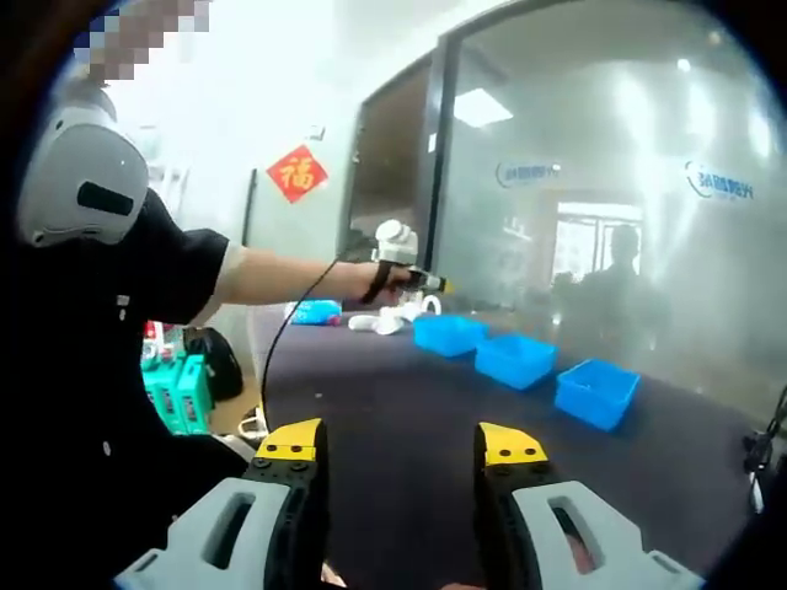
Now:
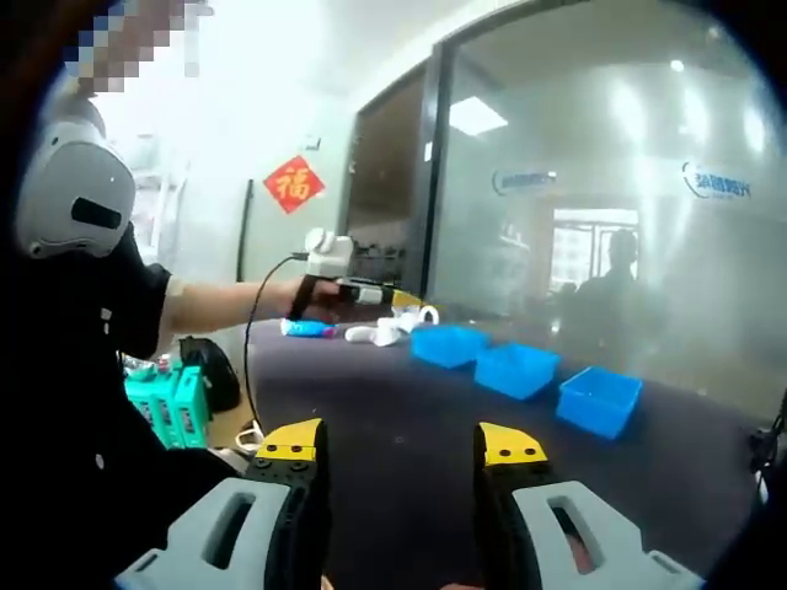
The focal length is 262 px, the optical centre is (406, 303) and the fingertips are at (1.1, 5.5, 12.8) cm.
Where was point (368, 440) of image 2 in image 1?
[369, 431]
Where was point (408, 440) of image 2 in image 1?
[409, 429]
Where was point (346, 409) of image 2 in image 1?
[348, 398]
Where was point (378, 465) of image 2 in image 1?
[378, 452]
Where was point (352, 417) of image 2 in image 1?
[354, 406]
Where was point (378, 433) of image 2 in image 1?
[379, 422]
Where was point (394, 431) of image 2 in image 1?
[395, 420]
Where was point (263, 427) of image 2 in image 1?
[267, 414]
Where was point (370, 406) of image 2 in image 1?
[372, 393]
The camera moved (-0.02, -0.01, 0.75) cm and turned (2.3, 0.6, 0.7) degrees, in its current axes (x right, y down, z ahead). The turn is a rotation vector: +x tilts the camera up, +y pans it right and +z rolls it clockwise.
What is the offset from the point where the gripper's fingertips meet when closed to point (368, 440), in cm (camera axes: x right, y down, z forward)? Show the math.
Match in image 1: (369, 431)
Lens distortion: too large to triangulate
Estimated depth ≈ 26.7 cm
Right of the camera ≈ -4.4 cm
Down from the camera ≈ 15.7 cm
Offset = (right, down, depth) - fingertips = (-4.4, 15.7, 26.7) - (1.1, 5.5, 12.8) = (-5.5, 10.2, 13.9) cm
Between the fingers? no
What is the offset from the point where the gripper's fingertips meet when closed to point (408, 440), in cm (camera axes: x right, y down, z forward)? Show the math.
Match in image 1: (409, 429)
Lens distortion: small
Corrected for the turn = (409, 429) rotated by (-2.3, -0.6, -0.7) degrees = (408, 442)
Disparity in y = 442 - 440 = 2 px, too small to triangulate
Estimated depth ≈ 27.4 cm
Right of the camera ≈ 0.2 cm
Down from the camera ≈ 16.0 cm
Offset = (right, down, depth) - fingertips = (0.2, 16.0, 27.4) - (1.1, 5.5, 12.8) = (-0.9, 10.5, 14.6) cm
Between the fingers? no
